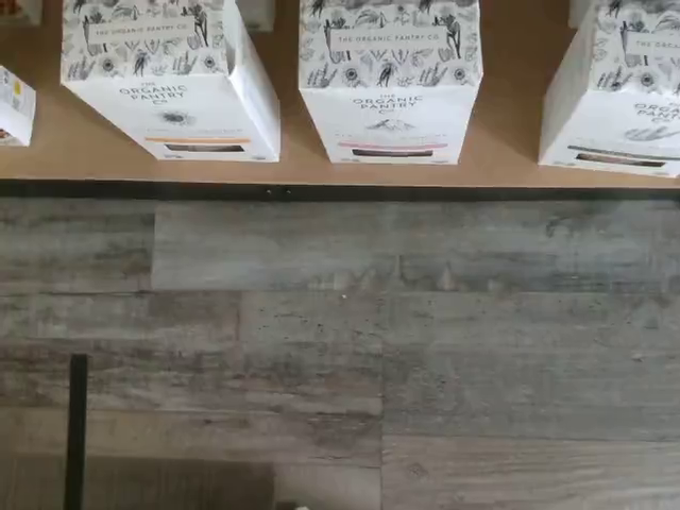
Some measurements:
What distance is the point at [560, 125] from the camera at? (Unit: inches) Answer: 19.4
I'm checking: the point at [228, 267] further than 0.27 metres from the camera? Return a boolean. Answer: true
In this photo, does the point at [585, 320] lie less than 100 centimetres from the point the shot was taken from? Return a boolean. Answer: true
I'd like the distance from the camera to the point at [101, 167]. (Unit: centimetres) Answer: 62.6
